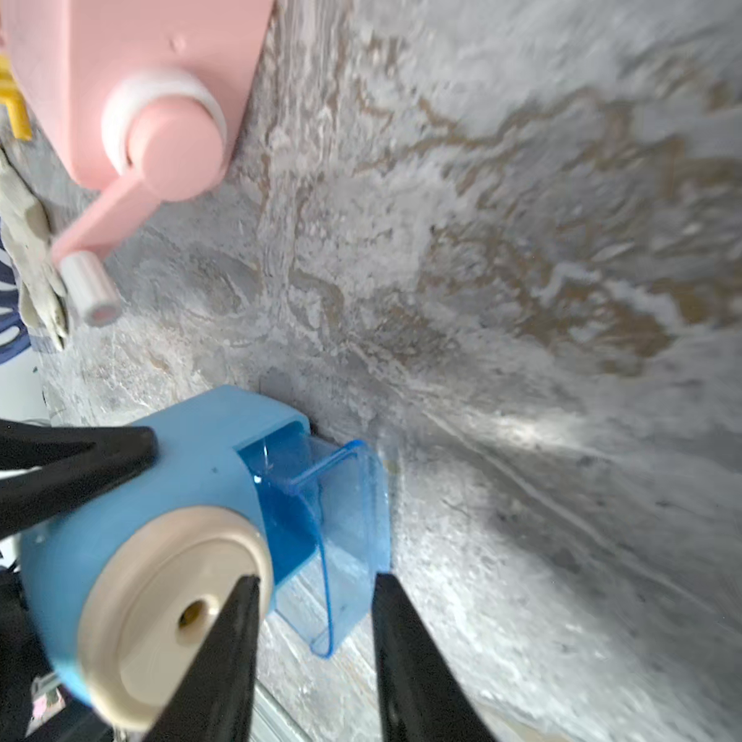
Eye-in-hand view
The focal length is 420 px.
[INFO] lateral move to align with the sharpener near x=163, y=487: Left: 0.042 m
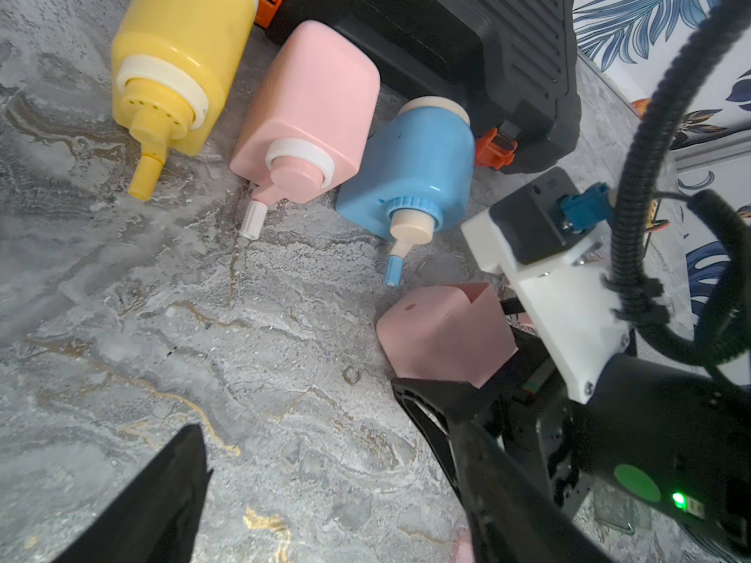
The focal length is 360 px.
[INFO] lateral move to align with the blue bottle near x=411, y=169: Right: 0.045 m
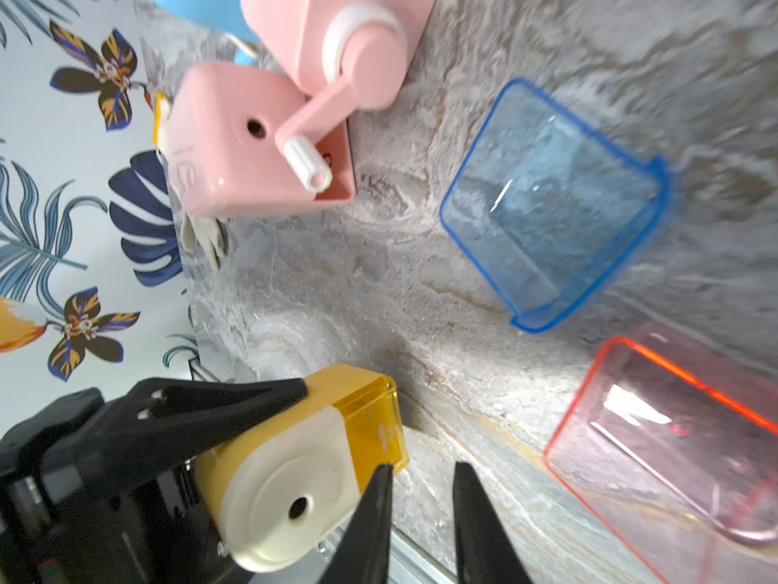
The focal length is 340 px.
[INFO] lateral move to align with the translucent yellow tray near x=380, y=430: Left: 0.024 m
